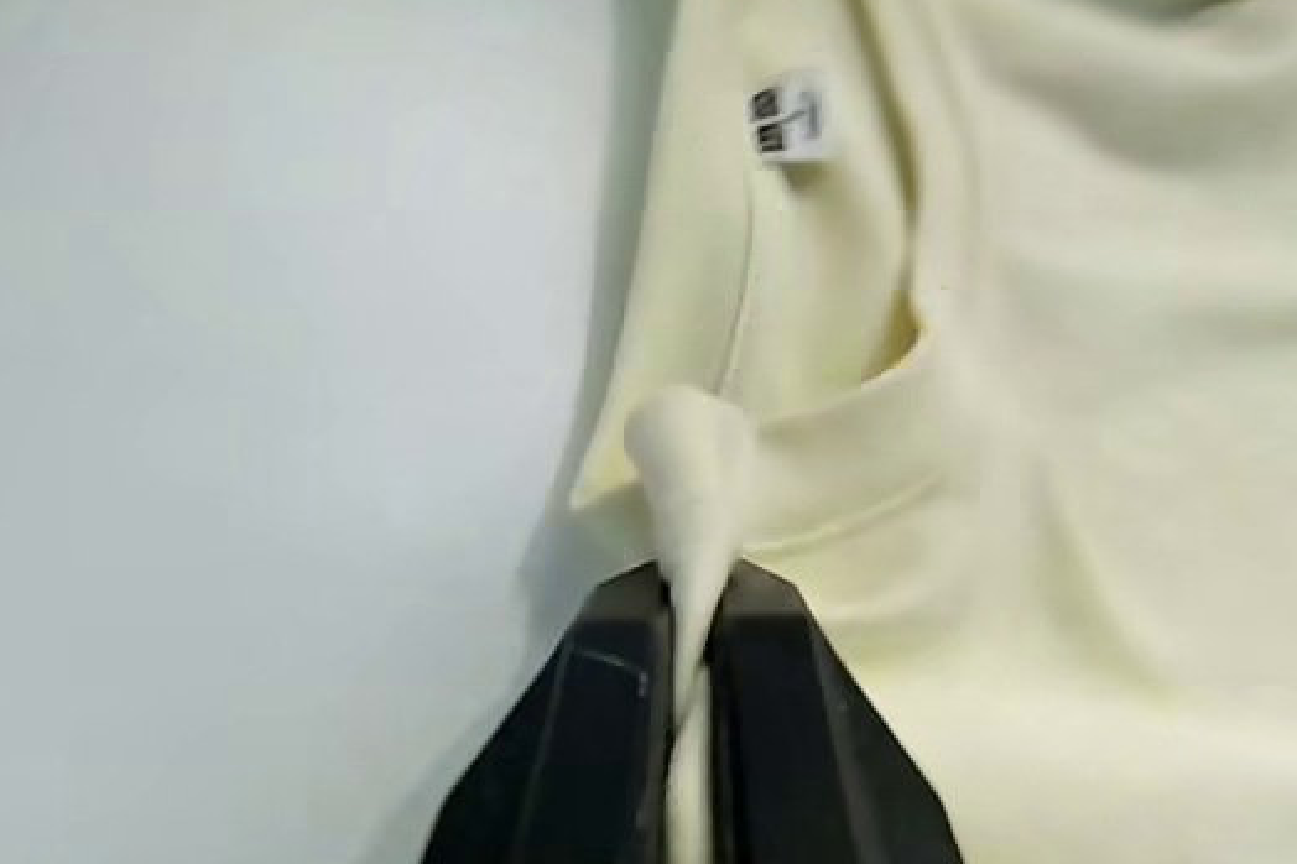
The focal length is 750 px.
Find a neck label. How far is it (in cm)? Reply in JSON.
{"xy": [783, 120], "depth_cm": 11.7}
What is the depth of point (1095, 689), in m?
0.120
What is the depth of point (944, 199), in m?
0.131
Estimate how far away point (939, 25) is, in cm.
13.8
